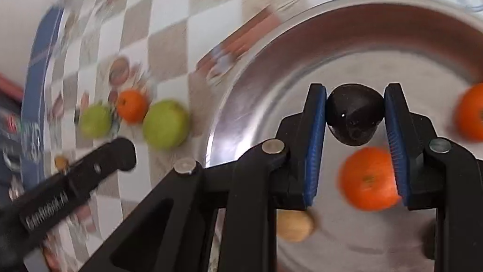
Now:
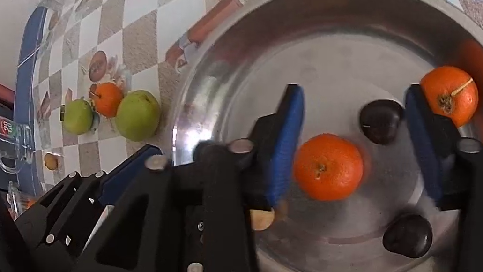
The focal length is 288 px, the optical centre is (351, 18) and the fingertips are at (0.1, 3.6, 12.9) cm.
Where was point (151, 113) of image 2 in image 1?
[181, 122]
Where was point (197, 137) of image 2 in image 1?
[234, 149]
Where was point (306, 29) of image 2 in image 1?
[347, 45]
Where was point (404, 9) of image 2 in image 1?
[443, 28]
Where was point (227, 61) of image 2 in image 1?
[266, 75]
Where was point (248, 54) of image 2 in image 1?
[288, 68]
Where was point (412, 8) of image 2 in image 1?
[451, 28]
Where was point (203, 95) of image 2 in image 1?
[240, 108]
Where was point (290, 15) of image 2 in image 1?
[331, 31]
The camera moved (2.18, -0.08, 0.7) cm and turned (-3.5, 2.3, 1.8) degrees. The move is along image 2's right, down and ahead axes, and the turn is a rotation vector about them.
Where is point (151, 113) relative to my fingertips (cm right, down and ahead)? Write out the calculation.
Same point in image 1: (181, 122)
Lens distortion: too large to triangulate
Depth by eye ≈ 18.6 cm
Right of the camera ≈ -16.6 cm
Down from the camera ≈ 7.8 cm
From the fingertips = (right, down, depth) - fingertips = (-16.6, 7.8, 18.6) - (0.1, 3.6, 12.9) = (-16.7, 4.2, 5.7) cm
Between the fingers? no
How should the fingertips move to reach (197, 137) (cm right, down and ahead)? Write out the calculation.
Same point in image 1: (234, 149)
Lens distortion: too large to triangulate
Depth by eye ≈ 17.5 cm
Right of the camera ≈ -11.2 cm
Down from the camera ≈ 8.7 cm
From the fingertips = (right, down, depth) - fingertips = (-11.2, 8.7, 17.5) - (0.1, 3.6, 12.9) = (-11.3, 5.1, 4.6) cm
Between the fingers? no
